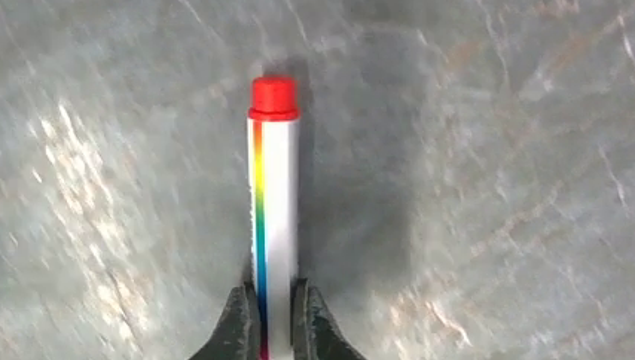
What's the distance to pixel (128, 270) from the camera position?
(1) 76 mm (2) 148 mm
2
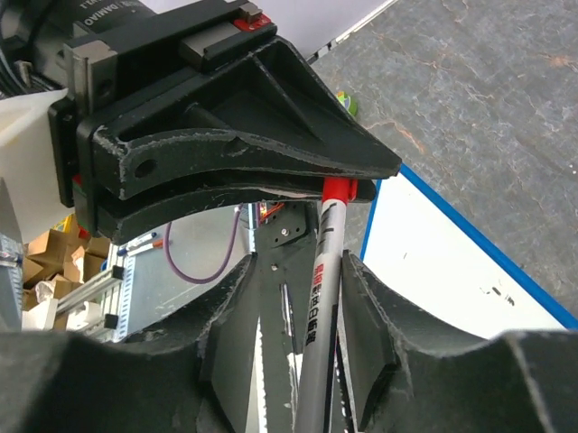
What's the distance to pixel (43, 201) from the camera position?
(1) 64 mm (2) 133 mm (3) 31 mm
2
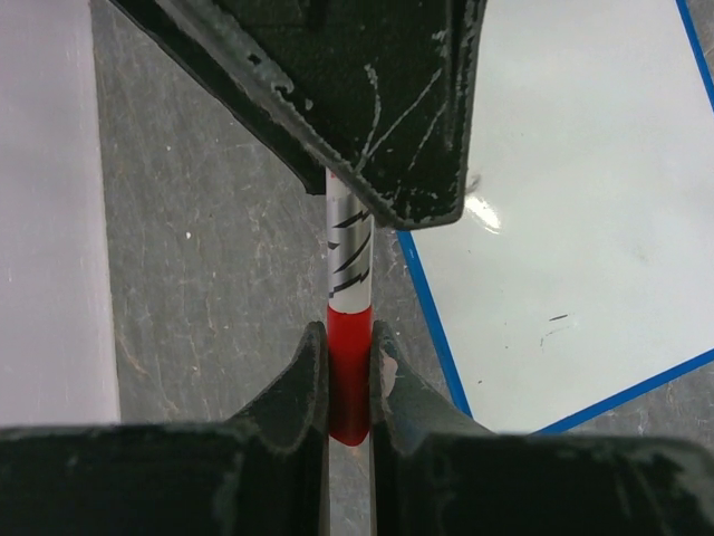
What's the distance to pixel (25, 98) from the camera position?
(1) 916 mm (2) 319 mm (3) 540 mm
3
